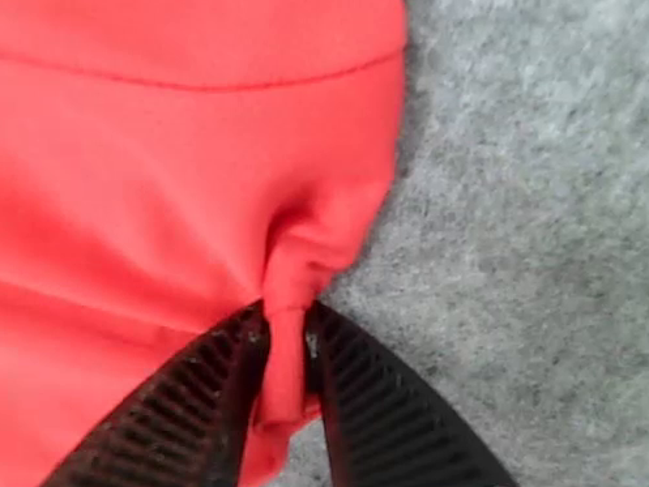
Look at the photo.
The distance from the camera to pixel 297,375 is 118mm.
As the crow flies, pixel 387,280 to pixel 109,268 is 57mm.
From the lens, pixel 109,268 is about 120mm away.
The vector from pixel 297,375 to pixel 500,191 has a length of 53mm.
